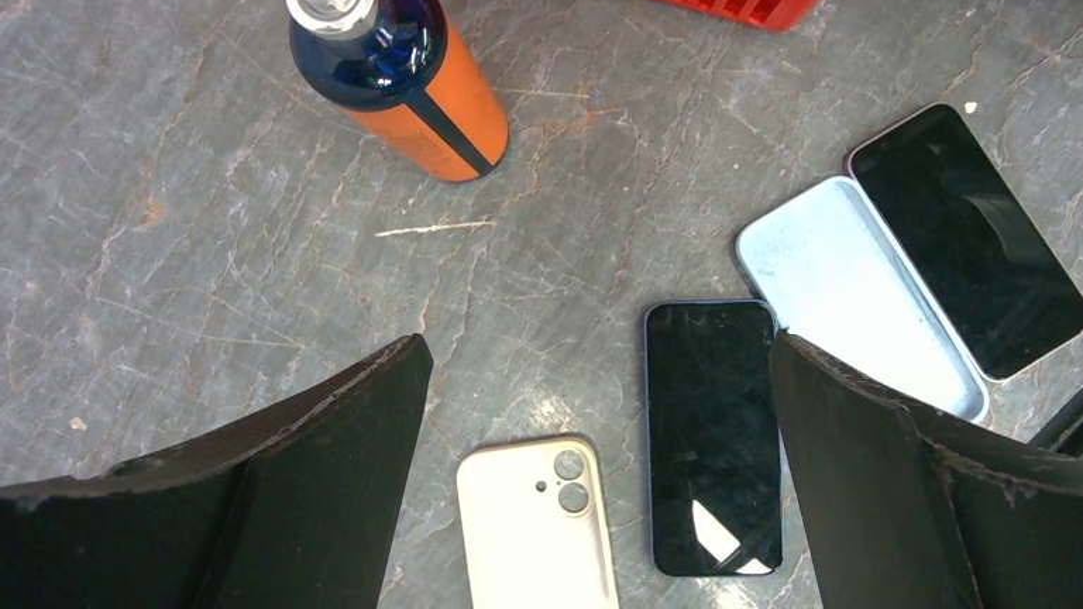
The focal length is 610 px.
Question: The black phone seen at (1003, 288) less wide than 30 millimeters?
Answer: no

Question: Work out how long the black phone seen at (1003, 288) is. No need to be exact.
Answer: 146 millimeters

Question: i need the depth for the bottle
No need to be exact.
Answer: 205 millimeters

